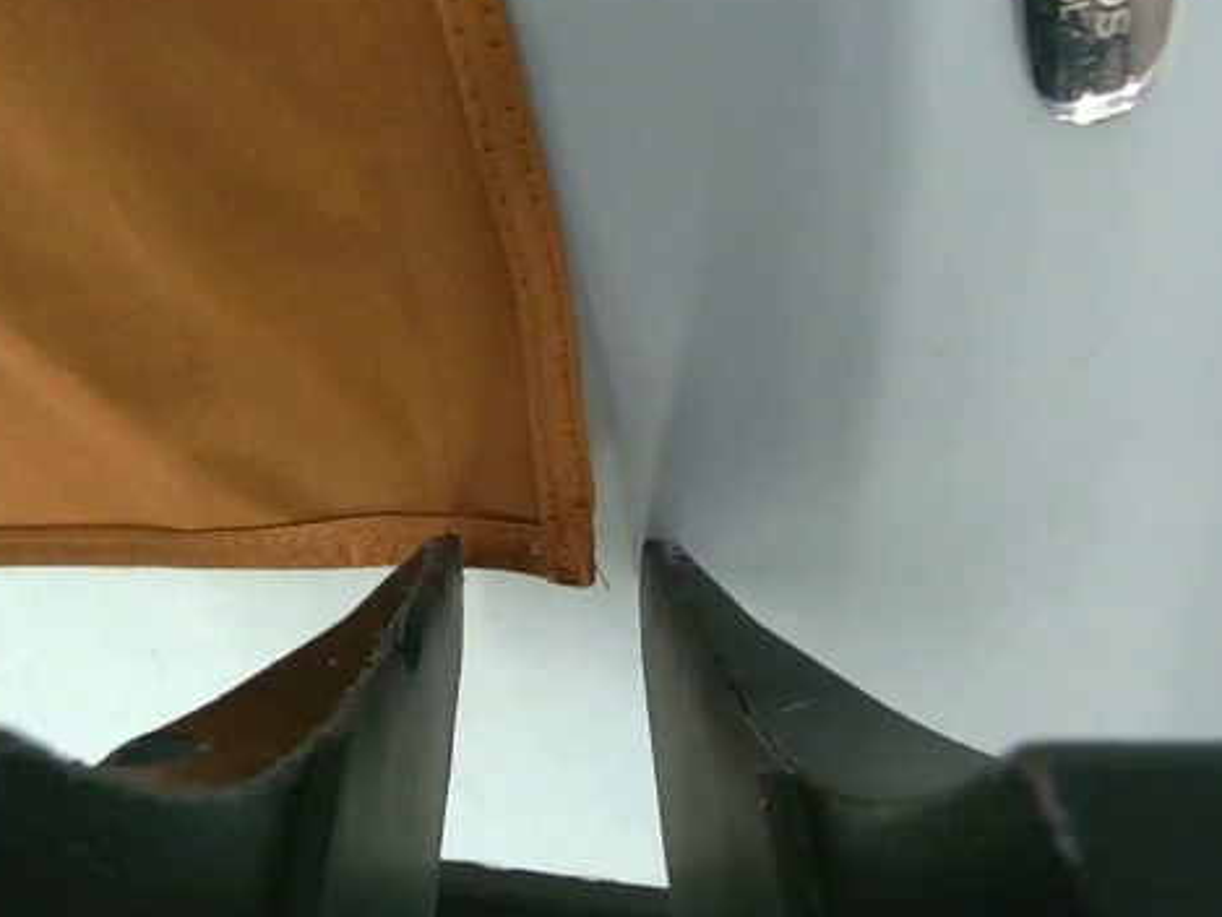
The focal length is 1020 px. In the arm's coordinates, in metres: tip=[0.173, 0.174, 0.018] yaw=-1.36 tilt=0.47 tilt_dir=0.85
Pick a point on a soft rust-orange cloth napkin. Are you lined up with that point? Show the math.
Soft rust-orange cloth napkin: at (139, 225)
Going straight down, the gripper lands at: (558, 538)
Offset right in the picture ≈ -0.063 m
Offset up in the picture ≈ 0.043 m
Picture right, in the arm's axes = (cos(yaw), sin(yaw)) = (cos(-1.36), sin(-1.36)) = (0.209, -0.978)
Picture up, in the arm's axes = (-sin(yaw), cos(yaw)) = (0.978, 0.209)
Move = offset right · picture right + offset up · picture up = -0.063 · (0.209, -0.978) + 0.043 · (0.978, 0.209) = (0.029, 0.071) m
Goal = tip + move = (0.173, 0.174) + (0.029, 0.071) = (0.202, 0.245) m
Distance to move = √(0.029² + 0.071²) = 0.077 m
Lined up (within 0.02 m)? 0.077 ≥ 0.02, so no
